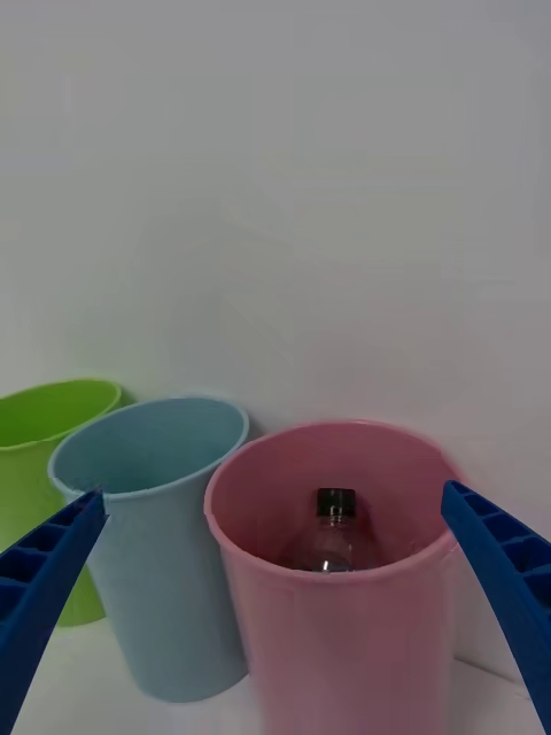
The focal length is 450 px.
Which one is farther, camera-wise: the spot at pixel column 74, row 255 or the bottle located at column 335, row 538?
Answer: the spot at pixel column 74, row 255
Which one is farther, camera-wise: the pink bin located at column 332, row 655 or the spot at pixel column 106, row 188?
Answer: the spot at pixel column 106, row 188
depth from camera for the spot at pixel column 64, row 95
In cm, please.
Answer: ~40.1 cm
Say the depth of the spot at pixel column 390, row 471. In cm, please.
Answer: ~35.4 cm
Identify the one closer to the camera: the spot at pixel column 483, row 691 or the spot at pixel column 56, row 144.
Answer: the spot at pixel column 483, row 691
